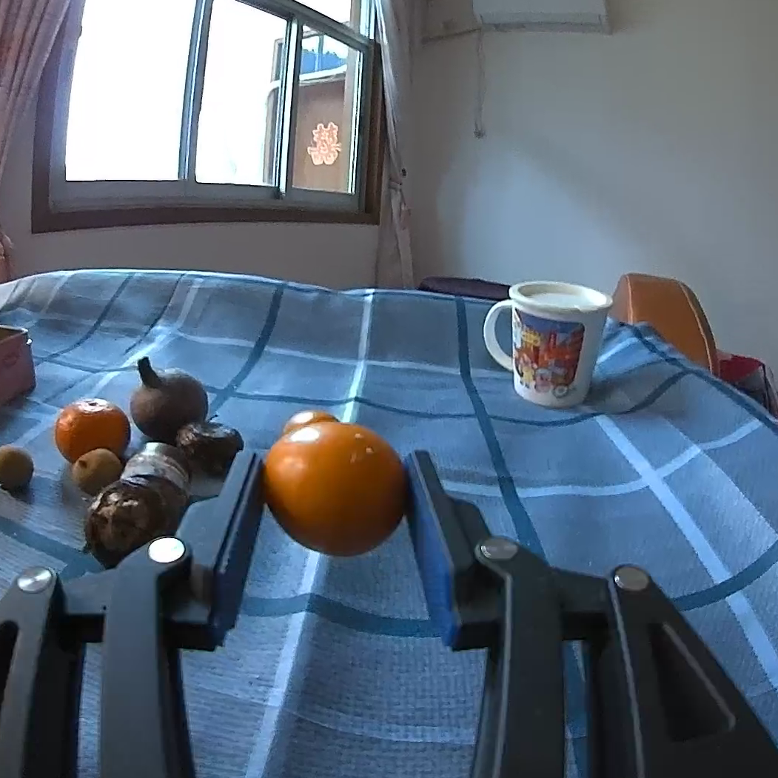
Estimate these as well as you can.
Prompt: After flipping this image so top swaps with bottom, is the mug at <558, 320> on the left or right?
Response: right

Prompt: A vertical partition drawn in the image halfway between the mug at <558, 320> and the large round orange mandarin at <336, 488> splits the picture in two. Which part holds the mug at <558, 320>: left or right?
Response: right

